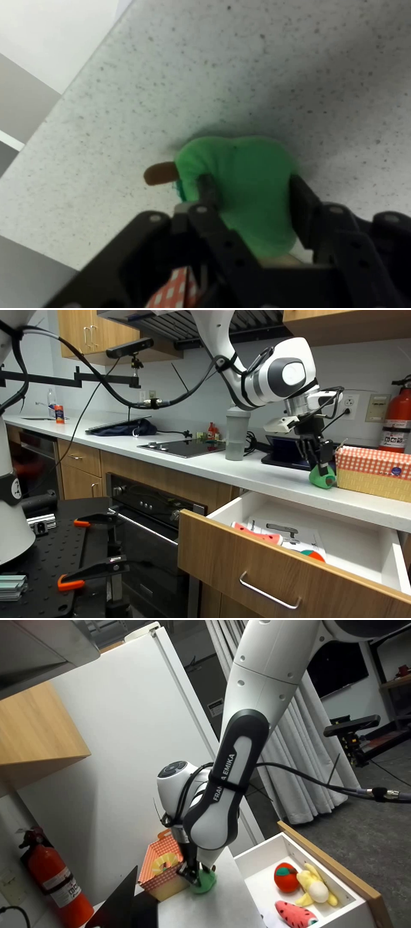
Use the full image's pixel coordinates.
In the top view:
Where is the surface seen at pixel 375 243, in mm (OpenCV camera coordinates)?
(62, 33, 119)

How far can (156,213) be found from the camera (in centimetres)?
11.9

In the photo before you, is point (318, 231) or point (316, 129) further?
point (316, 129)

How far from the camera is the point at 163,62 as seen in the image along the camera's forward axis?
0.161m

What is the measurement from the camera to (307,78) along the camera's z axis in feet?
0.538

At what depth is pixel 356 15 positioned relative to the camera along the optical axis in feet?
0.470

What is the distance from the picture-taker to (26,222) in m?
0.258

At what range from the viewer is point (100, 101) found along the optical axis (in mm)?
179

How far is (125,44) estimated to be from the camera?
0.156 meters

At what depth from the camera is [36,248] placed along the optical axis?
286 mm

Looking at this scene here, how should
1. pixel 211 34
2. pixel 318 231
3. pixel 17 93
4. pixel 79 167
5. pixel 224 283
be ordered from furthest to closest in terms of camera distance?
pixel 17 93
pixel 79 167
pixel 211 34
pixel 318 231
pixel 224 283

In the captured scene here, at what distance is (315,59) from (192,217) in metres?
0.099

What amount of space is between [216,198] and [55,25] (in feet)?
0.907

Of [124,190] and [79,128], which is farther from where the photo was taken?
[124,190]

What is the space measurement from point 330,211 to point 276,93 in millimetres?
72

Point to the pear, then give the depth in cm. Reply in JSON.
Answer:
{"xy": [253, 160], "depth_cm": 16.6}

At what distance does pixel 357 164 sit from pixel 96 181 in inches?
6.86

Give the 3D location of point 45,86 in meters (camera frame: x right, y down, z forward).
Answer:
(-0.184, -0.078, 0.353)
